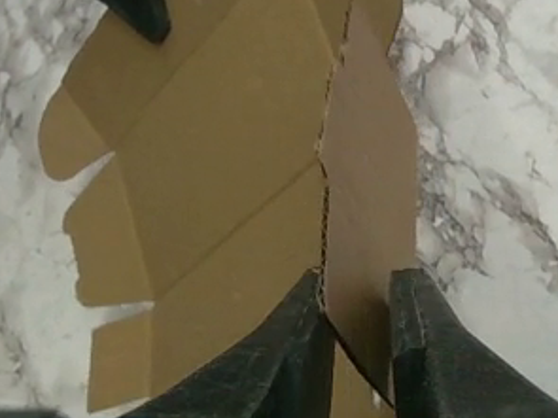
| pixel (154, 384) depth | 38.9 cm |
| larger camera distance pixel (201, 78) or pixel (488, 403) | pixel (201, 78) |
| 3D distance between pixel (252, 55) and pixel (182, 6) | 4.6 cm |
| pixel (17, 273) behind pixel (252, 55) (depth) | 22.1 cm |
